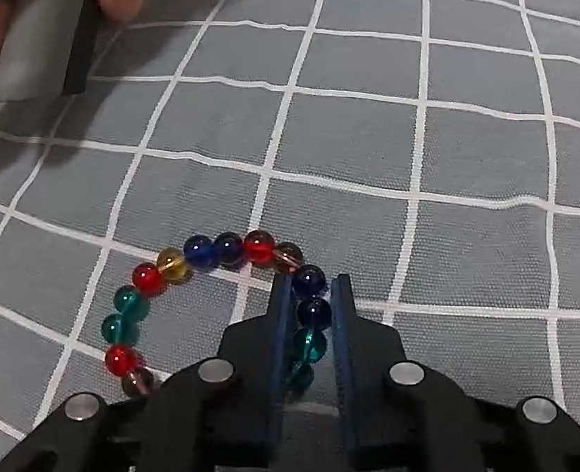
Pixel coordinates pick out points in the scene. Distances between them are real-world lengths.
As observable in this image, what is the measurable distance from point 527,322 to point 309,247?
69 millimetres

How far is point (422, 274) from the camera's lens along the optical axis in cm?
12.2

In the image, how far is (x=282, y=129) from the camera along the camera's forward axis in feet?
0.489

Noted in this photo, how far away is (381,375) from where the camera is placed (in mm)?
77

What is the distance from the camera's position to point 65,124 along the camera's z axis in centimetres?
16.5

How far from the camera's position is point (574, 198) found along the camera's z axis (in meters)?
0.122

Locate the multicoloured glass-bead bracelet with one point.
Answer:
(199, 253)

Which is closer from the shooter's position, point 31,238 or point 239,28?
point 31,238

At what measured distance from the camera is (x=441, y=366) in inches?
4.23

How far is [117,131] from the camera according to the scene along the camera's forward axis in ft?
0.519

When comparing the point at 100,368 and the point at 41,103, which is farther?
the point at 41,103

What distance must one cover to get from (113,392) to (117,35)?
6.52 inches

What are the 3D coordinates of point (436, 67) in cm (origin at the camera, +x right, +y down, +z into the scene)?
(5.8, -6.6, 15.3)

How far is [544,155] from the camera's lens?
13.1cm

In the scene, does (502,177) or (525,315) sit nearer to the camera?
(525,315)

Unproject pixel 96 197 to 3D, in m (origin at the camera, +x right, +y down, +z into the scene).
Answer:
(-0.071, -0.012, 0.146)

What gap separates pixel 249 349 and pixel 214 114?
100 mm

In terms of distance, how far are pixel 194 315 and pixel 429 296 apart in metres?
0.069
